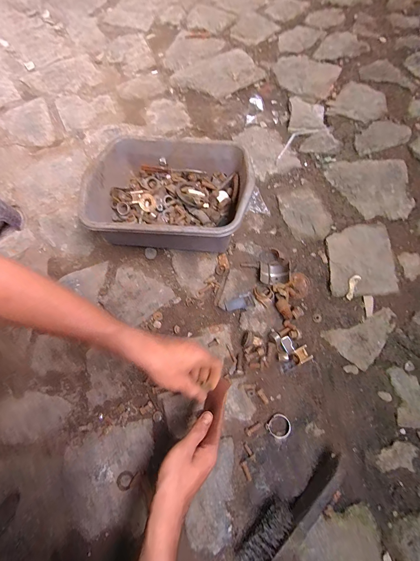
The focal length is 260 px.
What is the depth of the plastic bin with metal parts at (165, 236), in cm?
57.9
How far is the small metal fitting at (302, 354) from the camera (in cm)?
51.1
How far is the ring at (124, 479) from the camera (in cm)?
44.3
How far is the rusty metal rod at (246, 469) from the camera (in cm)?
44.3
